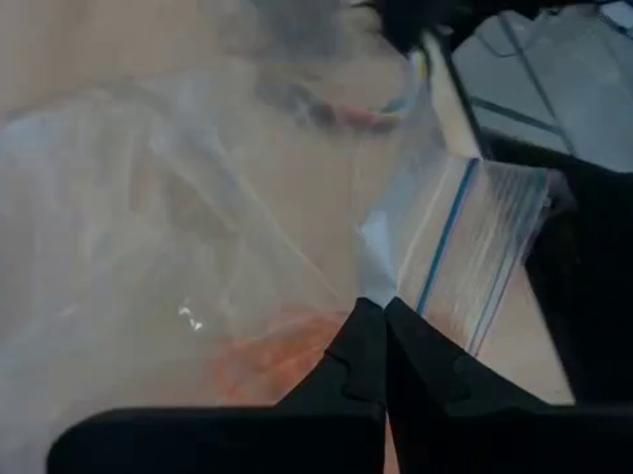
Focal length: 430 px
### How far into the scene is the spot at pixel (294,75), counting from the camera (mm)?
334

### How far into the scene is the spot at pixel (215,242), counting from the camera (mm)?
236

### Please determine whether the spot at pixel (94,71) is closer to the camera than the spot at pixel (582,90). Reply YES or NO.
YES.

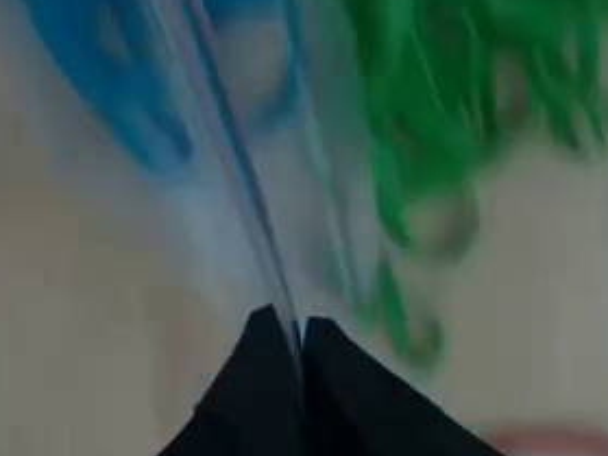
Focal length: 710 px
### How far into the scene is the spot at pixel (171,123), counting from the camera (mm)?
188

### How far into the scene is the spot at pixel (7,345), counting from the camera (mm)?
189

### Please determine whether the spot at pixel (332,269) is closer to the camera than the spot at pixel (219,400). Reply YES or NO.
NO.

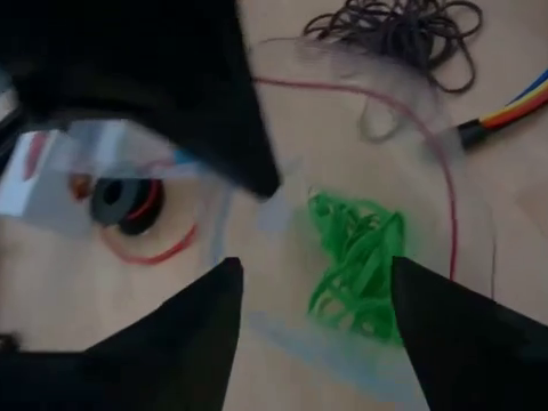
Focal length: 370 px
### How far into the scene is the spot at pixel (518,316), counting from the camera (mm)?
68

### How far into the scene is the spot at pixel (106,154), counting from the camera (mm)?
337

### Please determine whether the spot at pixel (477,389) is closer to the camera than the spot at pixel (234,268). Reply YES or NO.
YES.

